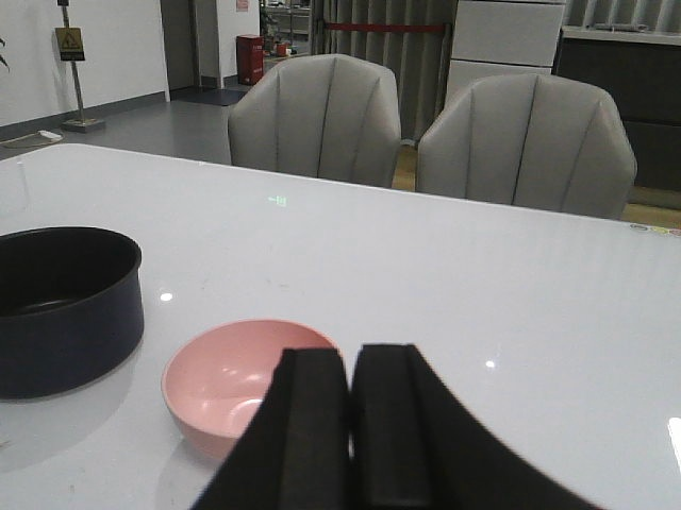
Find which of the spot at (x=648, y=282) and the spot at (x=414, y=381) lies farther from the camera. The spot at (x=648, y=282)
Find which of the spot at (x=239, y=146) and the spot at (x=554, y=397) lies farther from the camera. The spot at (x=239, y=146)
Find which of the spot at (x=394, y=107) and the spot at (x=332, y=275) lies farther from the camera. The spot at (x=394, y=107)
